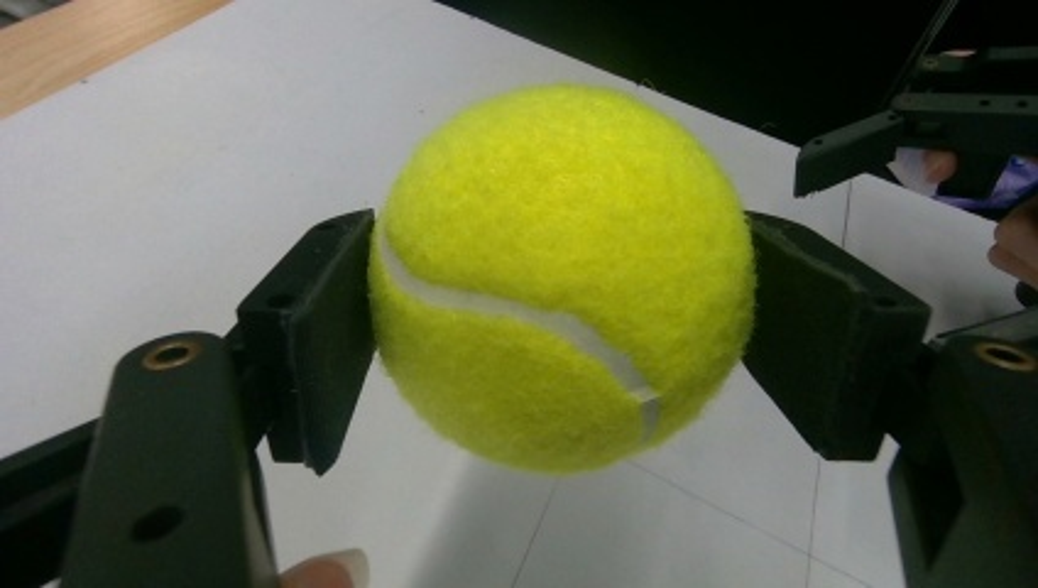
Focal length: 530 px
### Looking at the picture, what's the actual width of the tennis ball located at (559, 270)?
roughly 62 mm

